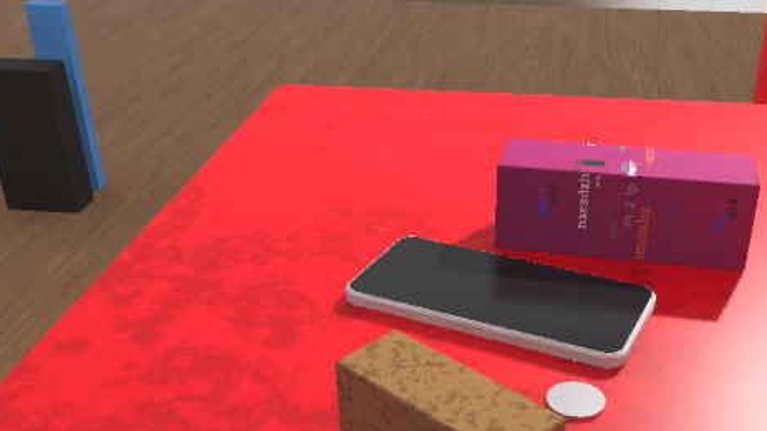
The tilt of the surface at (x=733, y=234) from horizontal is 90°.
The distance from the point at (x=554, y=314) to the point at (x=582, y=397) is 57 millimeters.
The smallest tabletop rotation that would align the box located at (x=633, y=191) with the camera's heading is 74°.
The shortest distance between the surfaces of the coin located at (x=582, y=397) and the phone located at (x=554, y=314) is 15 millimeters.
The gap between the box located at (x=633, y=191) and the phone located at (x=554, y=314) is 18 millimeters.
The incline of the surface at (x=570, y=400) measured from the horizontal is 0°.
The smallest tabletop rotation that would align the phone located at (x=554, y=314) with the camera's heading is 60°.
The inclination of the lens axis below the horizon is 25°.
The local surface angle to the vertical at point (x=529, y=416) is 90°.
